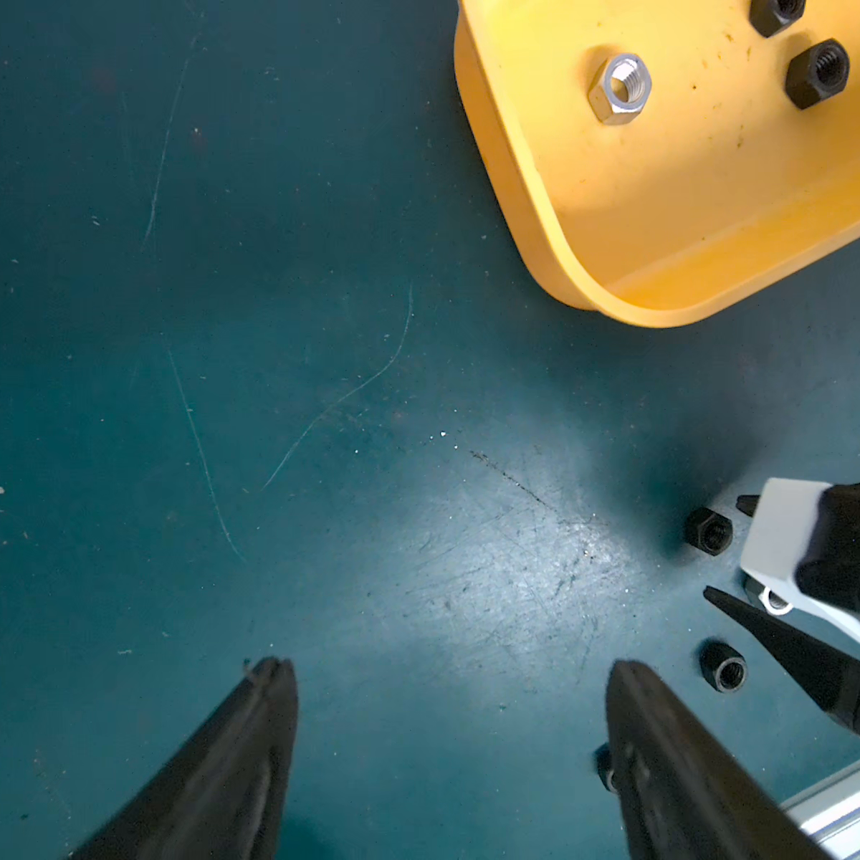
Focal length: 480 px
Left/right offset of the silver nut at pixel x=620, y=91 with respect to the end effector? right 7.9 centimeters
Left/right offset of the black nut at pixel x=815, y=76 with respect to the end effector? right 17.5 centimeters
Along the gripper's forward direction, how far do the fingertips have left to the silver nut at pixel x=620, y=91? 20.3 centimeters
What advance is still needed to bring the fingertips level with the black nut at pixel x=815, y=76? 21.4 centimeters
